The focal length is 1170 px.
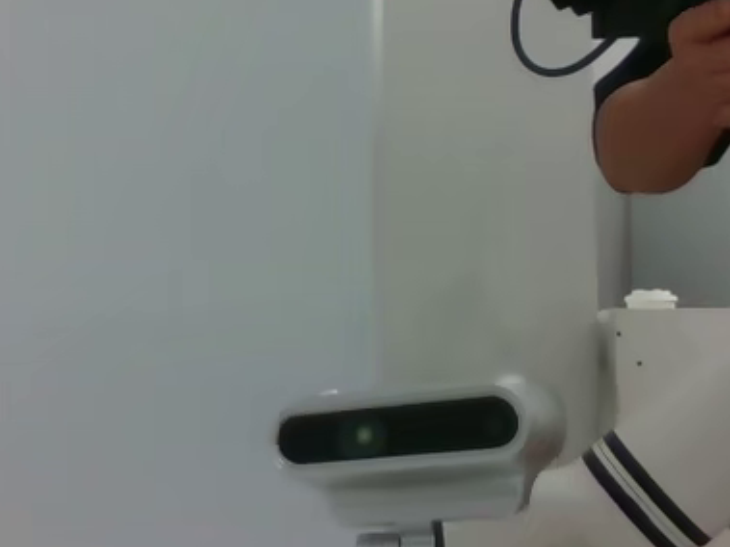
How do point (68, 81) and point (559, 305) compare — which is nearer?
point (68, 81)

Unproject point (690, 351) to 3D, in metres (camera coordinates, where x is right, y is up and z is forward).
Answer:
(0.507, -0.121, 1.906)

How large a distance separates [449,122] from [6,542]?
1.298 metres

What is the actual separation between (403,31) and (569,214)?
40.9cm

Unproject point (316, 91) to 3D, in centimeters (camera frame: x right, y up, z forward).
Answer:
(-3.4, 12.9, 82.8)

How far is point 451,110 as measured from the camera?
1960 millimetres

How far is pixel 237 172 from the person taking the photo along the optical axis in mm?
824

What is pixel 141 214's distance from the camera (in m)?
0.824

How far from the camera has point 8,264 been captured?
825 millimetres

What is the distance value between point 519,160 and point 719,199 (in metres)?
1.665

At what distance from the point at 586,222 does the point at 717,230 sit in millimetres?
1631

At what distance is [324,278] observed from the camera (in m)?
0.809

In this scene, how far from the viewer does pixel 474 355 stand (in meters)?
1.906

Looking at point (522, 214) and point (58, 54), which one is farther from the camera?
point (522, 214)

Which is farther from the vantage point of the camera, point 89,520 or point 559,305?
point 559,305

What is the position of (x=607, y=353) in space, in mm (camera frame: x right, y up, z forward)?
(384, -127, 1923)

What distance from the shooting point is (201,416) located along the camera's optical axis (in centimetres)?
80.0

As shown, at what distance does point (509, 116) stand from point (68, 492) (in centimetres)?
131.7

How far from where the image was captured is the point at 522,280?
1933 millimetres

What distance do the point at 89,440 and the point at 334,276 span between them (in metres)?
0.203

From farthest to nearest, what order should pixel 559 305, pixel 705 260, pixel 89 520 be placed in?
pixel 705 260, pixel 559 305, pixel 89 520

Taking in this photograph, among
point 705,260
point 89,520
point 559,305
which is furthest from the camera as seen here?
point 705,260

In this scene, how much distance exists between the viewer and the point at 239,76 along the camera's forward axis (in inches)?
32.82
